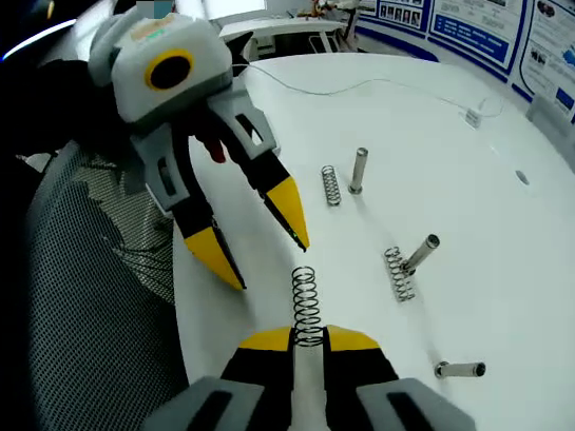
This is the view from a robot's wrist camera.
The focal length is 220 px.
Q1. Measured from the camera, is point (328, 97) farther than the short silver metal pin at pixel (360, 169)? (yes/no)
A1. Yes

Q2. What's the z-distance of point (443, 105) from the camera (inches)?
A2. The camera is 15.3 in from point (443, 105).

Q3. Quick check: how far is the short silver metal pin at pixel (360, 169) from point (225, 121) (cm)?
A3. It's about 14.4 cm.

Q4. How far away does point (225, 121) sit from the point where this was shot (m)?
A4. 0.136 m.

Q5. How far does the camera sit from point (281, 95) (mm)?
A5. I'd estimate 418 mm.

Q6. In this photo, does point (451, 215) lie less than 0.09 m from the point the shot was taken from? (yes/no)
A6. No

